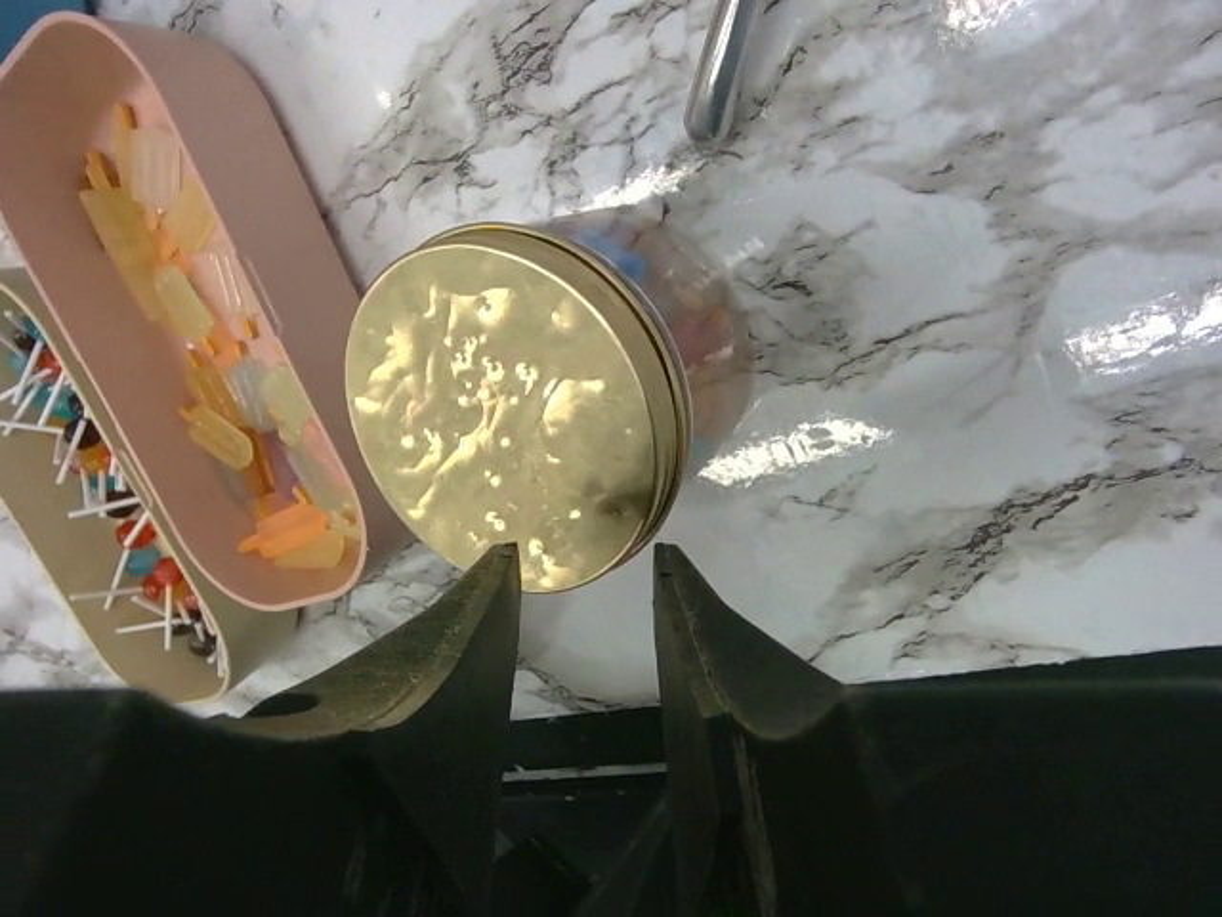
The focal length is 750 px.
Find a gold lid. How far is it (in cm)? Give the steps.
Pixel: (516, 409)
Edge pixels: (420, 249), (614, 565)
Apparent span = sqrt((614 - 420)**2 + (565 - 249)**2) = 371 px
Actual span ~ 7.9 cm
Depth = focal length * actual span / apparent span = 750 * 7.9 / 371 = 16.0 cm
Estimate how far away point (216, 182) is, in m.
0.21
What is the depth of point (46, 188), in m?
0.26
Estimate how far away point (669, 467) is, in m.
0.15
